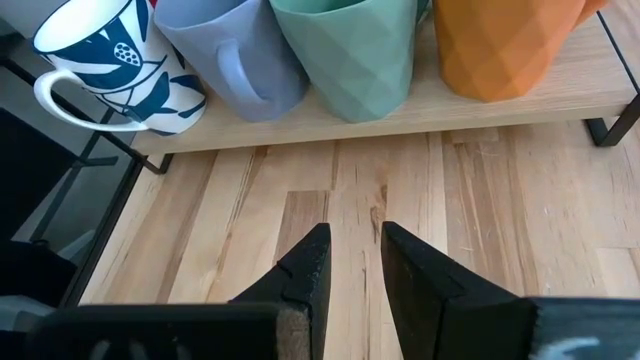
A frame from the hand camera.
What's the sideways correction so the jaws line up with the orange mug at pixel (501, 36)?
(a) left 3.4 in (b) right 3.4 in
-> b
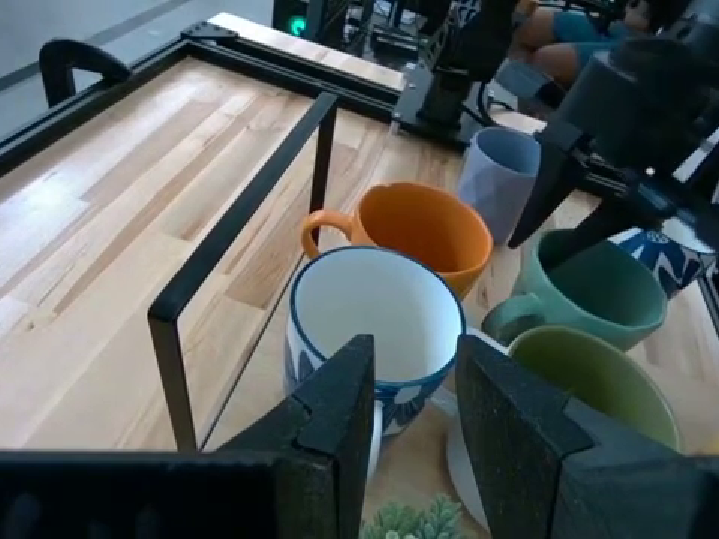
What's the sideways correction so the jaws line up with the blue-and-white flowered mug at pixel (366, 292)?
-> Left 0.6 in
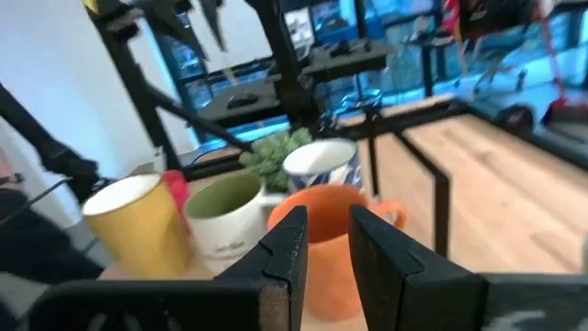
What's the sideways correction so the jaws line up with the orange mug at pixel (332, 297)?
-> Right 0.6 in
